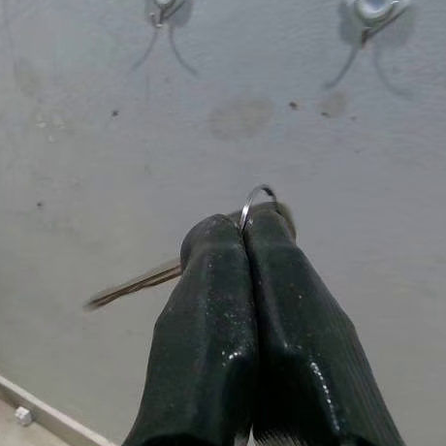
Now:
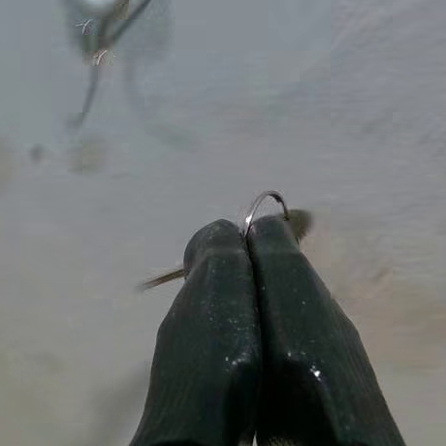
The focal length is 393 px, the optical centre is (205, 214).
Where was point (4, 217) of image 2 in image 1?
[248, 164]
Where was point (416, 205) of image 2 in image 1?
out of view
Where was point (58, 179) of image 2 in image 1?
[301, 139]
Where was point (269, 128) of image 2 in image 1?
out of view
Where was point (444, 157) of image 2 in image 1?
out of view
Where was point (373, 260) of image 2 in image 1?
out of view
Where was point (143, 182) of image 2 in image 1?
[365, 140]
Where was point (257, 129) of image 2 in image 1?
out of view
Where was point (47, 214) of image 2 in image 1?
[285, 161]
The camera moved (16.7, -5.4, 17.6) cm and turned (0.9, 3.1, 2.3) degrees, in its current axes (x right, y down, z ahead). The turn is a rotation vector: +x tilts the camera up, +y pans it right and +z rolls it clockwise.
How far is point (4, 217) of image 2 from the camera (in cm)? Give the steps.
Match in image 1: (248, 164)
Lens distortion: small
With the camera's turn undone = (248, 164) rotated by (-0.9, -3.1, -2.3) degrees = (225, 169)
Disparity in x = 225 - 4 = 221 px
Pixels from centre = 225 - 205 = 20 px
Depth = (focal length * move right - pixels from centre * move ahead) / disparity = (393 * 16.7 - 20 * 17.6) / 221 = (6563.1 - 352) / 221 = 6211.1 / 221 = 28.1 cm
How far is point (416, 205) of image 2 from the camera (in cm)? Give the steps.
Match in image 1: out of view, so can't triangulate
Depth by eye ~ 16.3 cm
